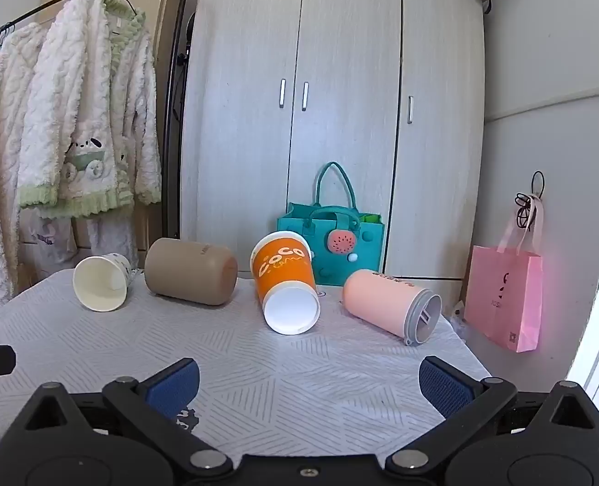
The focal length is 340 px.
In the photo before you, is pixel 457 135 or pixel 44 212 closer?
pixel 44 212

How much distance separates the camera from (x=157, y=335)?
1.064ft

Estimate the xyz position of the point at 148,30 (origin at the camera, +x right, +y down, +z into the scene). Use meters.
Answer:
(-0.494, -0.723, 0.888)

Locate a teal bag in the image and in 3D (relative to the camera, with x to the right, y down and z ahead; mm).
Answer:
(332,239), at (88, -10, 919)

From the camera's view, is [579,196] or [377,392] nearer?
[377,392]

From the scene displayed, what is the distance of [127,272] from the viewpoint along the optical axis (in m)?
0.40

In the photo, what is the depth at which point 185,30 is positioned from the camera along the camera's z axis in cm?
117.1

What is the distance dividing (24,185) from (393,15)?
4.083 ft

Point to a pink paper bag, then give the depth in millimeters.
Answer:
(504, 299), 846 millimeters

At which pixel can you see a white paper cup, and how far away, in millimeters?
(101, 283), 367 millimeters

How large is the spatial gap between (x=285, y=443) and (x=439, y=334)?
25.3 cm

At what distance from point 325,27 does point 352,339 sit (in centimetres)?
106.2

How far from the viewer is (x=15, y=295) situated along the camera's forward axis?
2.440 feet

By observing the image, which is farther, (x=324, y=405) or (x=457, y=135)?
(x=457, y=135)

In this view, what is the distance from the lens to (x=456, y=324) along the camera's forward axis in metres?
1.13

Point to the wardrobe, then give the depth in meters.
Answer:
(341, 102), 1.059 meters

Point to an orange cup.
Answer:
[288, 283]

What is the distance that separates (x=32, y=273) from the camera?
119.5 centimetres

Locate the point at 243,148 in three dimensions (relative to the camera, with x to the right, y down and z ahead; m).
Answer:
(-0.181, -0.308, 1.061)

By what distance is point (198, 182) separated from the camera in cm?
106.9

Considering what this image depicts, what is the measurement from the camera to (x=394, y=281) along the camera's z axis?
0.37m

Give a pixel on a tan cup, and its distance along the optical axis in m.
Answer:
(192, 271), 0.389 m

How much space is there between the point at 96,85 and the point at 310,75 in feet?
2.15
